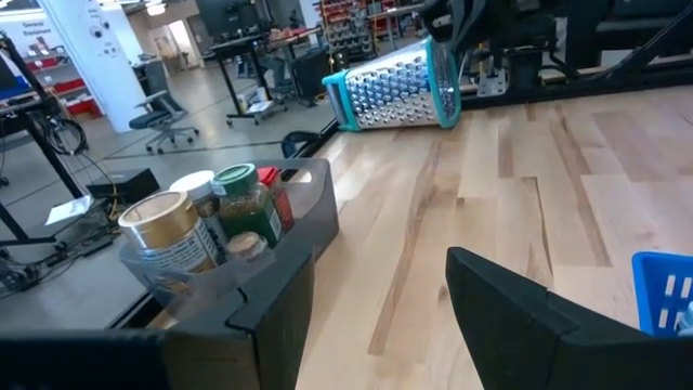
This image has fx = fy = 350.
Operator: please estimate depth for the blue basket located at column 663, row 271
[centimeters] Round it.
Robot: 21 cm
Operator: Shift the hand to face the blue basket located at column 663, row 271: how much over and up or down? [centimeters] Round it.
Robot: Right 18 cm, down 6 cm
